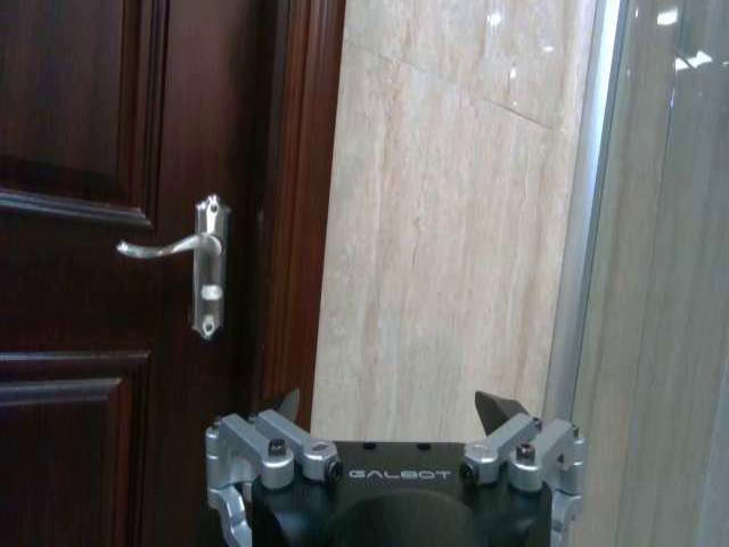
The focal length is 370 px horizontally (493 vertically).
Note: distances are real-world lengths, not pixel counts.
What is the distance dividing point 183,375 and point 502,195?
0.52 metres

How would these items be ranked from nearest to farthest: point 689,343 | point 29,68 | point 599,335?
point 29,68
point 689,343
point 599,335

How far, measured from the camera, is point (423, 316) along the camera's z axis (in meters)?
0.55

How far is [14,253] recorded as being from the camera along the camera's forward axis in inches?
15.87

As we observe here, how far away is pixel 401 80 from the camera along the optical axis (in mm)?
498

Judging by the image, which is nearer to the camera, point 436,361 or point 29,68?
point 29,68

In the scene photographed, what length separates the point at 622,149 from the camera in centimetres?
64.5

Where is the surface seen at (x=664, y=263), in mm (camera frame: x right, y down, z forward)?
(462, -17, 580)

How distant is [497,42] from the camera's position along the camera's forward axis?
1.866 feet

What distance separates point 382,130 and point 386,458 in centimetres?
41.1

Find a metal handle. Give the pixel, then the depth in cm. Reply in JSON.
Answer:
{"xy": [209, 262], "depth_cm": 48.7}

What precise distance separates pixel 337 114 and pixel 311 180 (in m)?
0.08

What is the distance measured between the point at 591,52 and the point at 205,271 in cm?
71.3

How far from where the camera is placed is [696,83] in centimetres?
56.5

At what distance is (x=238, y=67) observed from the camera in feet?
1.59

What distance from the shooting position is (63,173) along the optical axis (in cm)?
41.7

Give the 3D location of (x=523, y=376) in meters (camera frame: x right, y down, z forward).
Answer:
(0.273, 0.133, 0.664)
